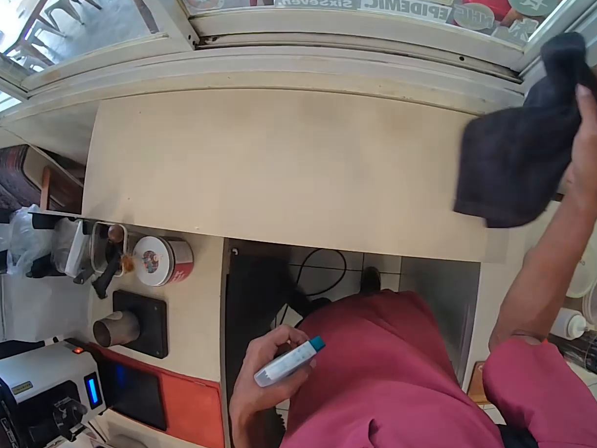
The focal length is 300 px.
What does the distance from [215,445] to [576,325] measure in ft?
2.693

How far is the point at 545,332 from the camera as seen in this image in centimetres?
27.6

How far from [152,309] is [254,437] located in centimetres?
37.3

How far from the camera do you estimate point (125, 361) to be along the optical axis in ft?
1.914

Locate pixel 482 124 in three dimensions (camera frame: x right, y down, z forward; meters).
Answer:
(0.242, -0.136, 0.336)

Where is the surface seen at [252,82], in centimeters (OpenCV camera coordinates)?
(-8.3, -23.4, 46.3)

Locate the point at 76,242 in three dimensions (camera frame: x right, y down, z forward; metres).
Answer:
(-0.431, 0.033, 0.464)

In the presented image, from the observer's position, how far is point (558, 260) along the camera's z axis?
0.793ft

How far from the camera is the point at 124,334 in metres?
0.517

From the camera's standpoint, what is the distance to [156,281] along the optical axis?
498 mm

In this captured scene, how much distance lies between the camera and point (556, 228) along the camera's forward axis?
243 mm

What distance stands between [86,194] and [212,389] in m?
0.485

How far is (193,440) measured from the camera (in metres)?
0.562

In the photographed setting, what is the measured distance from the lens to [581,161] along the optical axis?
0.179m

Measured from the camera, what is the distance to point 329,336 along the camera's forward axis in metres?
0.488
